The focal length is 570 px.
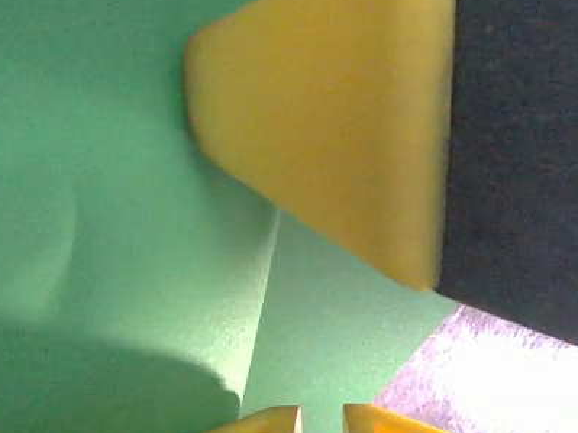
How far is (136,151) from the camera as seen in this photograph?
2.99 inches

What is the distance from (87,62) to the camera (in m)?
0.07

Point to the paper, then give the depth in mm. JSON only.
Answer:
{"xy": [29, 165], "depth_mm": 68}

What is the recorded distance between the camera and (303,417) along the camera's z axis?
0.10m

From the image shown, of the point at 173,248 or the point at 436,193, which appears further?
the point at 173,248

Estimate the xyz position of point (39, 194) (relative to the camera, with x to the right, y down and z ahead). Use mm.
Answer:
(-30, -3, 69)

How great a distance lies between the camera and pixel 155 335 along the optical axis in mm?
82

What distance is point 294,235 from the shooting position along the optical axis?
95 mm

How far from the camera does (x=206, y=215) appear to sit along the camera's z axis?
0.276 ft

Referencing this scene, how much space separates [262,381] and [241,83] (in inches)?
2.09

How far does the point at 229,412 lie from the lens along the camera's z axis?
0.09m

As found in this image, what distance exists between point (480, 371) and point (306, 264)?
7.0 centimetres

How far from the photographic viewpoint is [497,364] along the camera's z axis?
0.15 metres

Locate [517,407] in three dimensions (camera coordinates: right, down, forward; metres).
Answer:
(0.065, 0.054, 0.158)

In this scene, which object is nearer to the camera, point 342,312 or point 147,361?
point 147,361

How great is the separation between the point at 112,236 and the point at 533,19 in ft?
0.18

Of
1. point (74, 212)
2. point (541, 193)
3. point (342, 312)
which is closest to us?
point (541, 193)

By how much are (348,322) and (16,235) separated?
0.06 m
